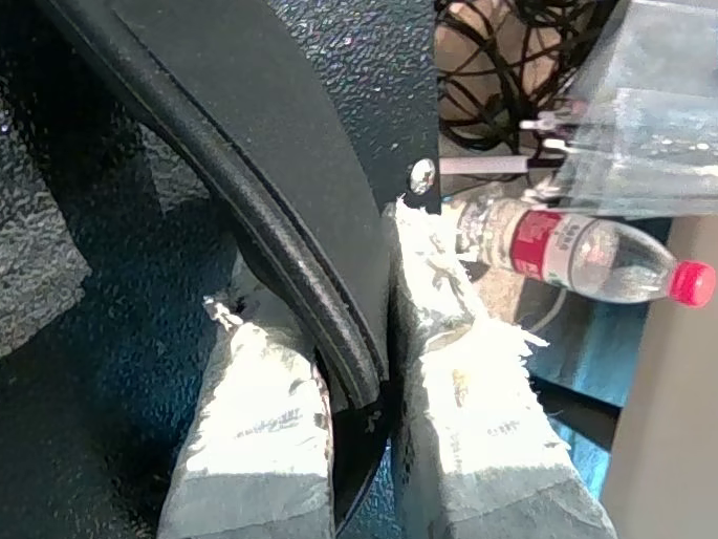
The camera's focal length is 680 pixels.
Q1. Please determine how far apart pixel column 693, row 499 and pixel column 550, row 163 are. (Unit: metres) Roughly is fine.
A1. approximately 0.34 metres

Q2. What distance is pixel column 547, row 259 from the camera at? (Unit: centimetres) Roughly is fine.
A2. approximately 66 centimetres

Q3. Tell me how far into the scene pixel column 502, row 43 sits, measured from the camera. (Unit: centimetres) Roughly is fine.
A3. approximately 73 centimetres

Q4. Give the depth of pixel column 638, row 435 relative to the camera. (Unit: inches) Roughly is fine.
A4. approximately 27 inches

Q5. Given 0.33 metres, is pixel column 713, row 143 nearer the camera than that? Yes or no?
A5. no

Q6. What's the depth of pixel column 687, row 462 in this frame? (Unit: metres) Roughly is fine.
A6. approximately 0.64 metres

